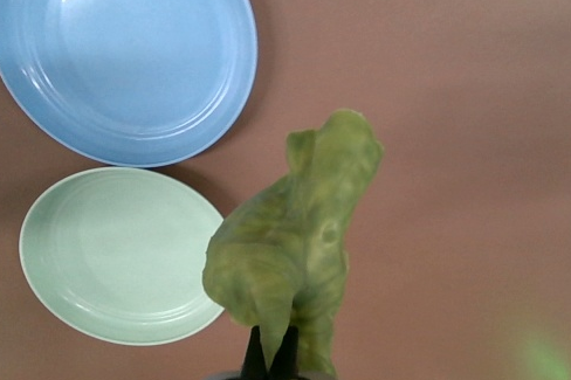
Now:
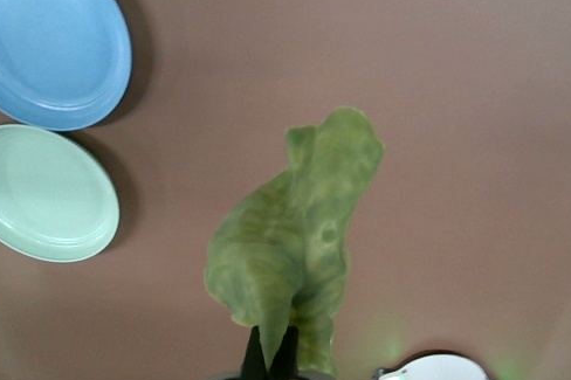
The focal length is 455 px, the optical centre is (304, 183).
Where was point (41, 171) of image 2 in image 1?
[126, 227]
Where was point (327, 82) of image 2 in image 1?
[499, 49]
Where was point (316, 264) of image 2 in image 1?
moved
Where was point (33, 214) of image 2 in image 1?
[116, 287]
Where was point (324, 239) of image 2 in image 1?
moved
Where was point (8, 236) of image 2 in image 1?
[86, 322]
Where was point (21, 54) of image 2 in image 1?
[97, 72]
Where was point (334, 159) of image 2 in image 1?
moved
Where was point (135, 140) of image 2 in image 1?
[250, 166]
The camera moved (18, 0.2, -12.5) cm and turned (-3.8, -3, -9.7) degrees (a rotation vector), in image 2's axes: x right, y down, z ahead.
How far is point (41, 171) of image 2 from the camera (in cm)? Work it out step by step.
In image 1: (126, 227)
Lens distortion: small
Without the rotation = (126, 227) rotated by (3.8, 3, 9.7) degrees = (151, 168)
Parallax in x = 151 - 41 = 110 px
Pixels from centre = 151 - 304 = -153 px
Depth = (focal length × move right - pixels from centre × move ahead) / parallax = (455 × 18 - (-153) × (-12.5)) / 110 = (8190 - 1912.5) / 110 = 6277.5 / 110 = 57.1 cm
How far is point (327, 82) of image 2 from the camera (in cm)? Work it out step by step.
In image 1: (499, 49)
Lens distortion: small
Without the rotation = (499, 49) rotated by (3.8, 3, 9.7) degrees = (556, 51)
Parallax in x = 556 - 327 = 229 px
Pixels from centre = 556 - 304 = 252 px
Depth = (focal length × move right - pixels from centre × move ahead) / parallax = (455 × 18 - 252 × (-12.5)) / 229 = (8190 - (-3150)) / 229 = 11340 / 229 = 49.5 cm
